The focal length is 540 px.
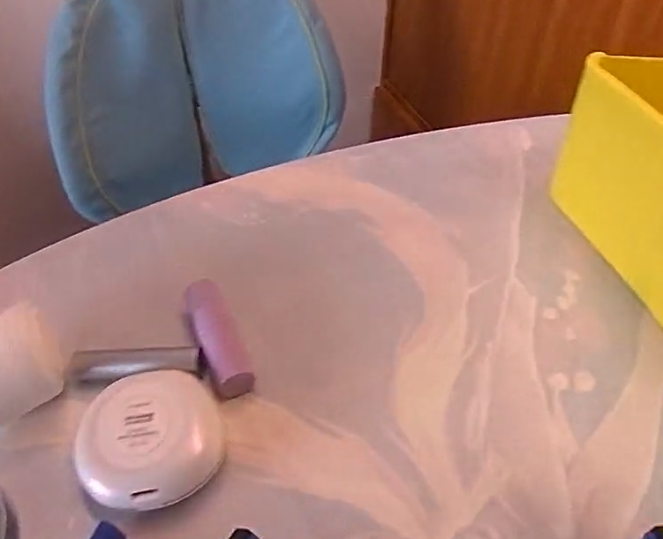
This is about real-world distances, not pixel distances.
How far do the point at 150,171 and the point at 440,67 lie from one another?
58.0cm

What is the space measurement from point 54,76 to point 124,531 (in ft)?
1.984

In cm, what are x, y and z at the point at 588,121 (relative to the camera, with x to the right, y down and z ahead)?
(16.5, -10.8, 32.8)

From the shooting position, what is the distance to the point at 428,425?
27.3 centimetres

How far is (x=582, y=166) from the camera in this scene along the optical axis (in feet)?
1.142

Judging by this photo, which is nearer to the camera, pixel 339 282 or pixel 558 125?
pixel 339 282

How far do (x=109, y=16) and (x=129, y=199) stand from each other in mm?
267

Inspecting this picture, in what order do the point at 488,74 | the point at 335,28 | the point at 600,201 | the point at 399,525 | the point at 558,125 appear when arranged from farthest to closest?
the point at 335,28, the point at 488,74, the point at 558,125, the point at 600,201, the point at 399,525

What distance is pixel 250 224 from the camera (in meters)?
0.382

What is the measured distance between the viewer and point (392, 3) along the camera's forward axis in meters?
1.116

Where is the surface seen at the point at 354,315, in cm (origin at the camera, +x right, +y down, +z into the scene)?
(1.4, 2.8, 32.4)

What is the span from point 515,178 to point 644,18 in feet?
1.085

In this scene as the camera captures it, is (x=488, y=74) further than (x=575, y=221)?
Yes

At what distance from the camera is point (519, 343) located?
306mm

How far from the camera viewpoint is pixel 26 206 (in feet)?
3.640

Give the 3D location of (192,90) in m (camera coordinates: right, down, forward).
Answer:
(-0.210, -0.268, 0.754)

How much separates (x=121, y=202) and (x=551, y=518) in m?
0.700

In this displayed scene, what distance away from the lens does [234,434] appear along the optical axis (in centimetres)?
27.6

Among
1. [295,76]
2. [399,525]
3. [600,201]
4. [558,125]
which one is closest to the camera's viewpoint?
[399,525]

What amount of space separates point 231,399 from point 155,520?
0.078 meters

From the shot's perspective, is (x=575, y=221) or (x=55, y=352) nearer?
(x=55, y=352)

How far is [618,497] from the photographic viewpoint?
235 millimetres

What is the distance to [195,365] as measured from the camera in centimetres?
28.9
